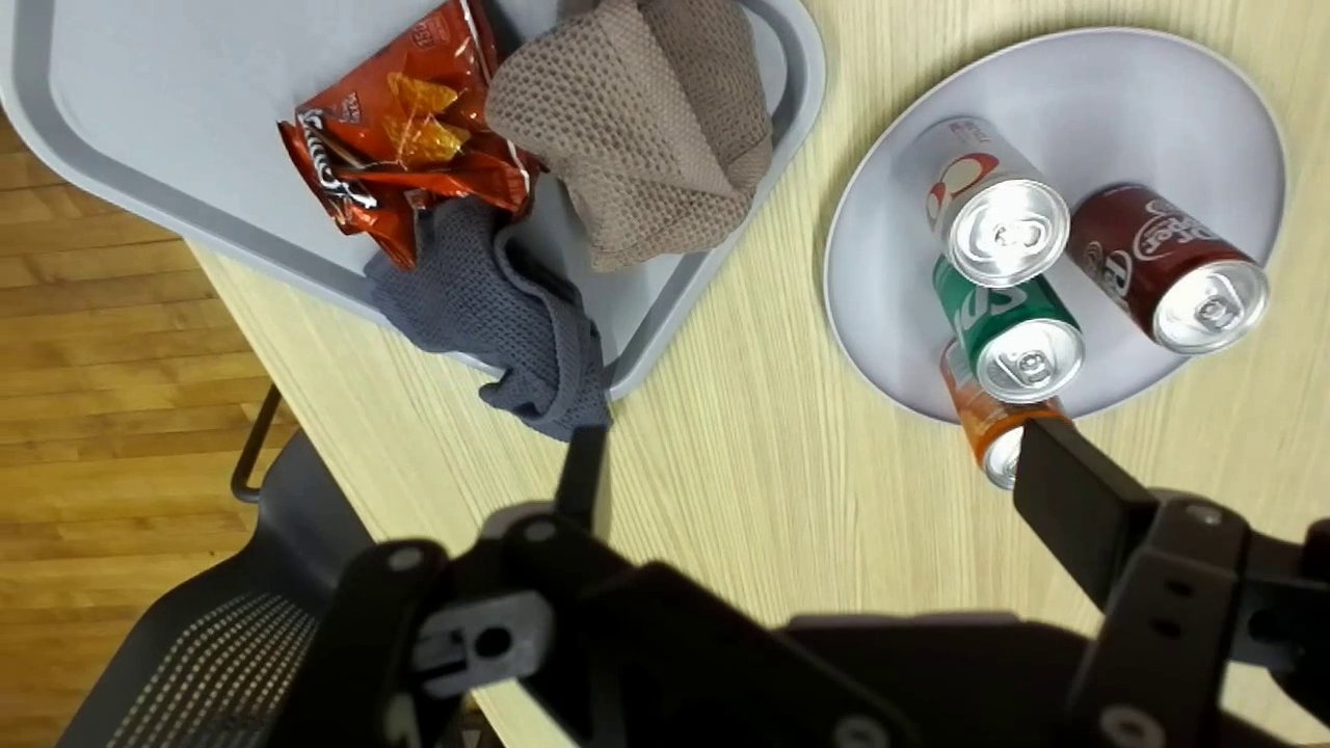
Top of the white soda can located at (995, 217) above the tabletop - 11 cm.
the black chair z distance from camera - 89 cm.
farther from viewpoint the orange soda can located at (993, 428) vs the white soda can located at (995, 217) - The orange soda can.
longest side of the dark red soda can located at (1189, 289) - 11 cm.
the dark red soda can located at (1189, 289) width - 6 cm.
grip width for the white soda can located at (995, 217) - 6 cm.
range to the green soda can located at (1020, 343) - 39 cm.
